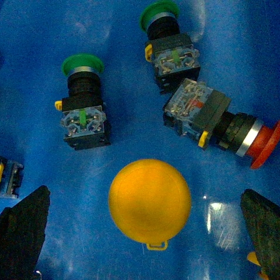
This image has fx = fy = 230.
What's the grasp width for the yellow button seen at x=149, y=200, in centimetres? 3.7 cm
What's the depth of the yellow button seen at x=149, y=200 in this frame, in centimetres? 10.0 cm
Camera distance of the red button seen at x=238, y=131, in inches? 6.0 in
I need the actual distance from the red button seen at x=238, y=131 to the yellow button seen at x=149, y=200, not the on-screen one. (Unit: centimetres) 9.0 cm
